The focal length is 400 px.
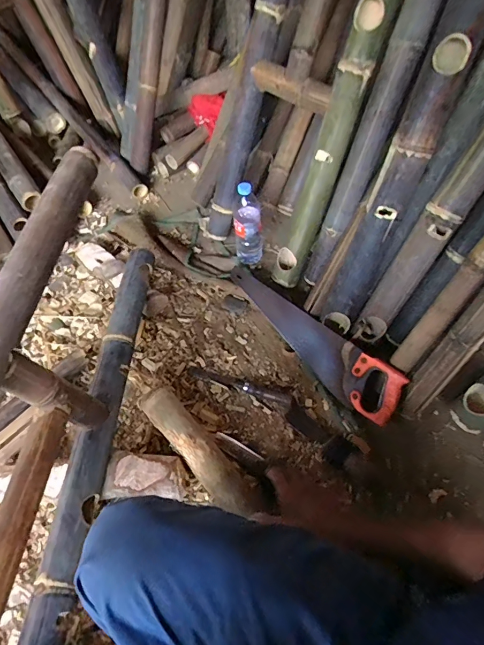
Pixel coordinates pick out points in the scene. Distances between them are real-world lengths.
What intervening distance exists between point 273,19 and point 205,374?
752mm

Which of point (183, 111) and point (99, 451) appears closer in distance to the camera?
point (99, 451)

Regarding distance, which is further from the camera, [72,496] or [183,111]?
[183,111]

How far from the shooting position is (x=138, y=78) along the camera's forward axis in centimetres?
116.0

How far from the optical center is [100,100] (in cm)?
134.6

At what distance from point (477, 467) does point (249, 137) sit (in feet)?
2.85

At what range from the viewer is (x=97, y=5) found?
1525 mm

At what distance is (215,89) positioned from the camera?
1312 mm

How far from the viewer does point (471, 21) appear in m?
0.57

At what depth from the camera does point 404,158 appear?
683mm

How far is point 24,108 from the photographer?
1435 mm

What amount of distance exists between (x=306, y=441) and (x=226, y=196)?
25.13 inches

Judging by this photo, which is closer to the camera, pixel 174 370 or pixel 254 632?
pixel 254 632

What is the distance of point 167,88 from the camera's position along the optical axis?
4.581 ft

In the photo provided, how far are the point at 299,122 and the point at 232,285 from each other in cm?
51.3

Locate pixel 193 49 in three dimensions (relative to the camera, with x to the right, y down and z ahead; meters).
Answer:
(-0.171, -0.962, 1.404)

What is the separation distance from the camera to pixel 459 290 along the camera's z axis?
705 millimetres

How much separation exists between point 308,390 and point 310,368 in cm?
5.1

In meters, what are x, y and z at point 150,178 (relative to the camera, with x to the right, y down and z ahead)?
(-0.309, -0.484, 1.343)

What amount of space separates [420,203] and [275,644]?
2.188ft

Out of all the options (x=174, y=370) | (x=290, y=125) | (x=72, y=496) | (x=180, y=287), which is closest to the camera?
(x=72, y=496)

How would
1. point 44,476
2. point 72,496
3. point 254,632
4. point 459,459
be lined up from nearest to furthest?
point 254,632, point 44,476, point 72,496, point 459,459

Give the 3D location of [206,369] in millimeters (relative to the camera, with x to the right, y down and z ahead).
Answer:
(-80, 106, 896)
